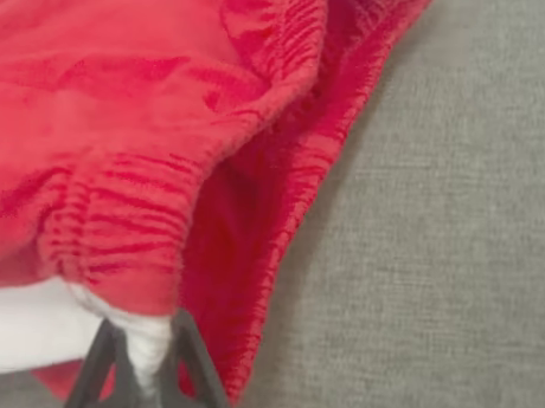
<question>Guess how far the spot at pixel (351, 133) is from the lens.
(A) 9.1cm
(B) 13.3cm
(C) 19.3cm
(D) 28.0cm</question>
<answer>C</answer>
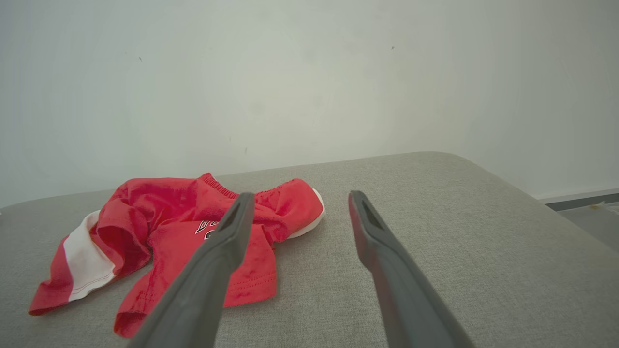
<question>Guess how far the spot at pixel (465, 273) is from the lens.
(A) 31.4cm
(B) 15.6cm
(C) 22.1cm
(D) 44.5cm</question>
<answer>C</answer>
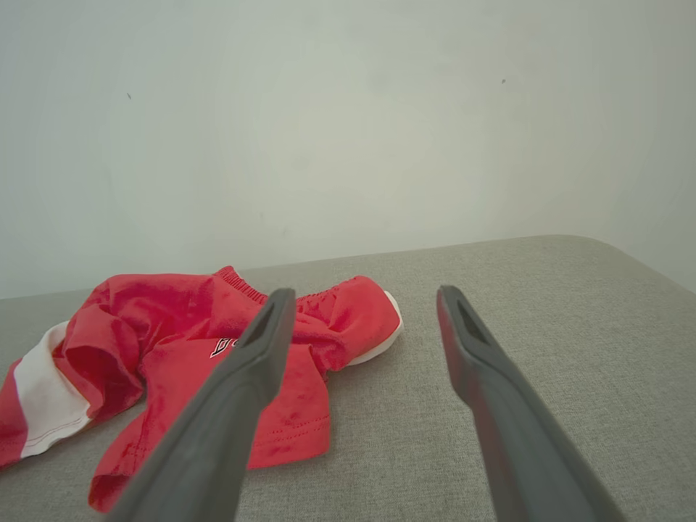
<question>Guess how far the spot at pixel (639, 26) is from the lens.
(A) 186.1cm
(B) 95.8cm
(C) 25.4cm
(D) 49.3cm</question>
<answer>D</answer>
